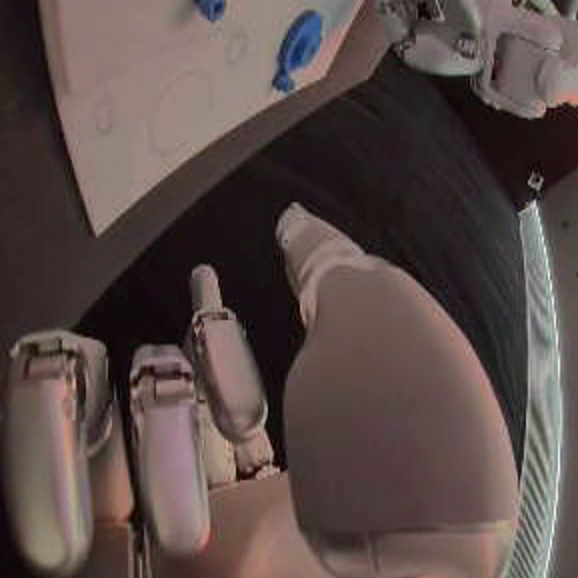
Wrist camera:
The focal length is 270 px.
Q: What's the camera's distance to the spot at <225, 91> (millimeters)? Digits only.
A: 218
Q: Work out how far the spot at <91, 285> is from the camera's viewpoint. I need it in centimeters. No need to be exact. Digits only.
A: 22
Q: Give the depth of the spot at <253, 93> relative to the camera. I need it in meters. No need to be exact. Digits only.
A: 0.26
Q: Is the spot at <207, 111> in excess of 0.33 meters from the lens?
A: no
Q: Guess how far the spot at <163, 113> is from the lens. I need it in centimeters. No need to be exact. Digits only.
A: 17
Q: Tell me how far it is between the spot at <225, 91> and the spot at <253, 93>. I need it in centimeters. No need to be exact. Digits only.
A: 5
